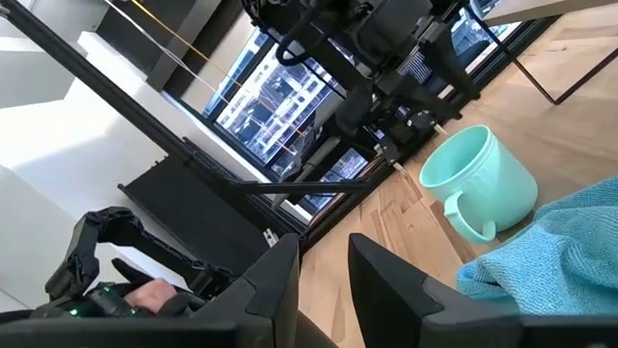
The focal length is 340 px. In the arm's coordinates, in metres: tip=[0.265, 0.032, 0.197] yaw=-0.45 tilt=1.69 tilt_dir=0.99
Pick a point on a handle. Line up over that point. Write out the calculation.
Handle: at (451, 210)
Spot straight below the gripper: below the image
Error right in the image ≈ 0.068 m
Error up in the image ≈ 0.225 m
Image right, in the arm's axes = (cos(yaw), sin(yaw)) = (cos(-0.45), sin(-0.45)) = (0.900, -0.435)
Image up, in the arm's axes = (-sin(yaw), cos(yaw)) = (0.435, 0.900)
Move = error right · image right + error up · image up = 0.068 · (0.900, -0.435) + 0.225 · (0.435, 0.900) = (0.159, 0.173) m
Target = tip + move = (0.265, 0.032) + (0.159, 0.173) = (0.424, 0.205) m
Length of the move = √(0.159² + 0.173²) = 0.235 m
Lined up before the move (within 0.02 m)? 0.235 ≥ 0.02, so no
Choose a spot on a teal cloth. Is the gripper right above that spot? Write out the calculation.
Teal cloth: at (550, 273)
Spot straight below the gripper: below the image
Error right in the image ≈ 0.064 m
Error up in the image ≈ 0.099 m
Image right, in the arm's axes = (cos(yaw), sin(yaw)) = (cos(-0.45), sin(-0.45)) = (0.900, -0.435)
Image up, in the arm's axes = (-sin(yaw), cos(yaw)) = (0.435, 0.900)
Move = error right · image right + error up · image up = 0.064 · (0.900, -0.435) + 0.099 · (0.435, 0.900) = (0.101, 0.061) m
Target = tip + move = (0.265, 0.032) + (0.101, 0.061) = (0.366, 0.093) m
Length of the move = √(0.101² + 0.061²) = 0.118 m
Lined up (within 0.02 m)? 0.118 ≥ 0.02, so no
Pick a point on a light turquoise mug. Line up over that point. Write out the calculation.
Light turquoise mug: at (475, 177)
Spot straight below the gripper: below the image
Error right in the image ≈ 0.105 m
Error up in the image ≈ 0.220 m
Image right, in the arm's axes = (cos(yaw), sin(yaw)) = (cos(-0.45), sin(-0.45)) = (0.900, -0.435)
Image up, in the arm's axes = (-sin(yaw), cos(yaw)) = (0.435, 0.900)
Move = error right · image right + error up · image up = 0.105 · (0.900, -0.435) + 0.220 · (0.435, 0.900) = (0.190, 0.152) m
Target = tip + move = (0.265, 0.032) + (0.190, 0.152) = (0.455, 0.184) m
Length of the move = √(0.190² + 0.152²) = 0.243 m
Lined up before the move (within 0.02 m)? 0.243 ≥ 0.02, so no
